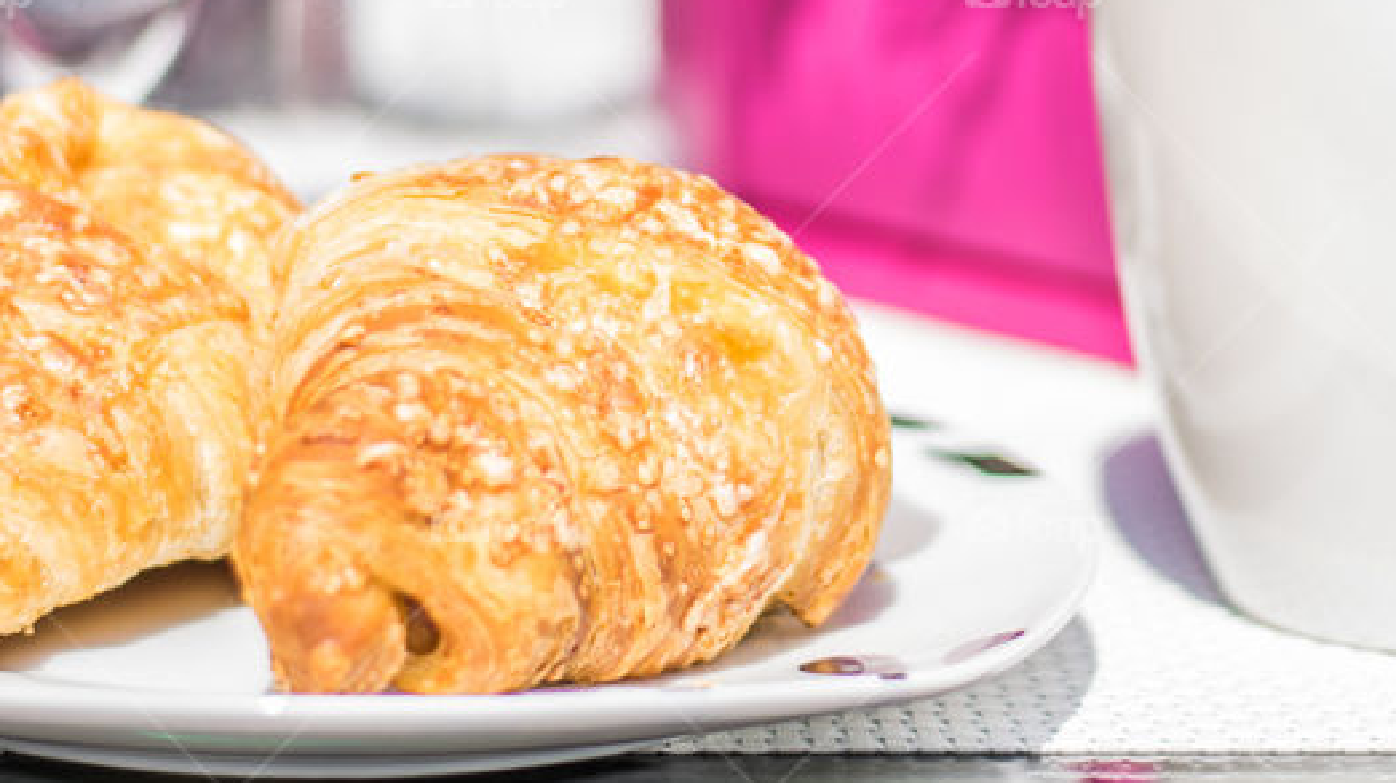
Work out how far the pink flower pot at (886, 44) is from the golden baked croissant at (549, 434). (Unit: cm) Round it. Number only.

20

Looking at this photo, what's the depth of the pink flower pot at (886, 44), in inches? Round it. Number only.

26

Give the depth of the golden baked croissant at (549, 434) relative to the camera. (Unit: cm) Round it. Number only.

46

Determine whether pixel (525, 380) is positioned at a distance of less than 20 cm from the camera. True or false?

false

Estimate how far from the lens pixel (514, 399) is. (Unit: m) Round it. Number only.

0.46

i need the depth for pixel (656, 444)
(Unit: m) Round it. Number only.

0.47

